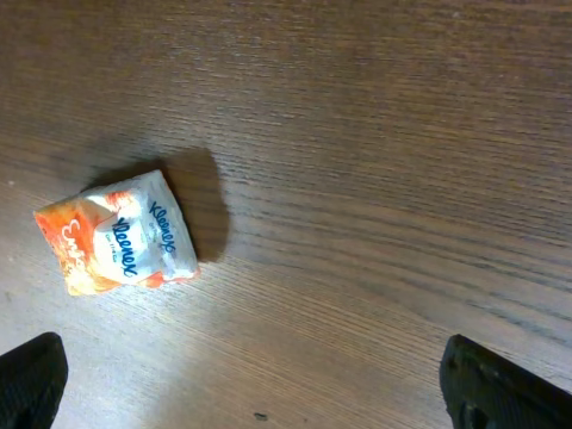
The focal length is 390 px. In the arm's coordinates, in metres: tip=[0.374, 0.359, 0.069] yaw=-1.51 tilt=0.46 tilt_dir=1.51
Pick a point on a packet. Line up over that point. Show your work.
Packet: pixel (118, 232)
Spot straight below the gripper: (333, 238)
Error right in the picture ~ -0.086 m
Error up in the picture ~ -0.003 m
Picture right, in the arm's axes = (cos(yaw), sin(yaw)) = (cos(-1.51), sin(-1.51)) = (0.061, -0.998)
Picture up, in the arm's axes = (-sin(yaw), cos(yaw)) = (0.998, 0.061)
Move = error right * picture right + error up * picture up = -0.086 * (0.061, -0.998) + (-0.003) * (0.998, 0.061) = (-0.008, 0.086) m
Goal = tip + move = (0.374, 0.359) + (-0.008, 0.086) = (0.366, 0.445) m
Distance to move = sqrt((-0.008)**2 + 0.086**2) = 0.086 m
Lined up to begin with (within 0.02 m)? 0.086 >= 0.02, so no
